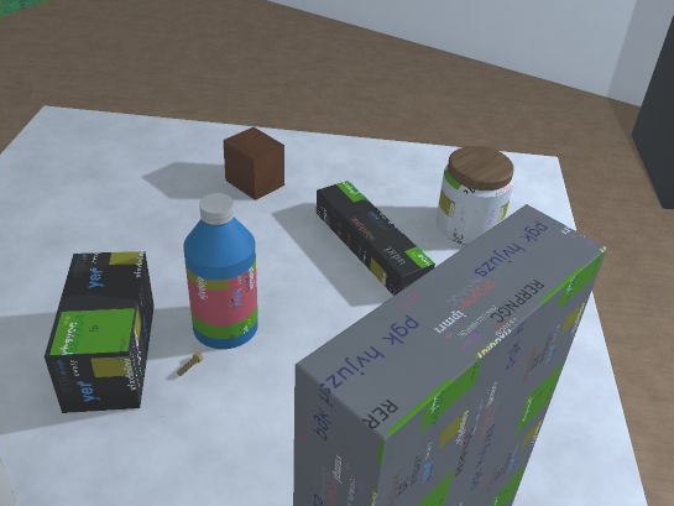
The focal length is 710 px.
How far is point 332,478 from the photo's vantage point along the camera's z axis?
1.117ft

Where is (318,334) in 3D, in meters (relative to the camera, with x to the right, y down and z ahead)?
(-0.019, 0.084, 0.730)

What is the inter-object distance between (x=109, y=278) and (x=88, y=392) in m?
0.105

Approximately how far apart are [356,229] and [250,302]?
6.84 inches

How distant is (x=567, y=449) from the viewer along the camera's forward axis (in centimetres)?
63.6

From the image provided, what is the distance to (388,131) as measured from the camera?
286.2 cm

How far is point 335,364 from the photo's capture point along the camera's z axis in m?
0.317

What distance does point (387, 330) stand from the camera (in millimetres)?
334

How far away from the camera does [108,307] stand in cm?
64.1

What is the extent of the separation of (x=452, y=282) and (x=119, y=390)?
1.260 ft

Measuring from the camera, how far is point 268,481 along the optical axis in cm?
60.1

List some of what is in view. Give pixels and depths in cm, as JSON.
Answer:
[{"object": "box", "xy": [102, 333], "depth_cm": 61.7}, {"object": "bottle", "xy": [221, 276], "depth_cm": 64.7}, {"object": "jar", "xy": [474, 193], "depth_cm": 79.8}, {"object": "block", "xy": [254, 162], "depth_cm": 86.4}]

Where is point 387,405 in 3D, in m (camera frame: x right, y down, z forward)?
(0.022, 0.065, 0.301)

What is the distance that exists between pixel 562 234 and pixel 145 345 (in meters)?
0.438

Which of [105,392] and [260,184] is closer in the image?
[105,392]

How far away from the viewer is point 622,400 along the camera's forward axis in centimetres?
186.0
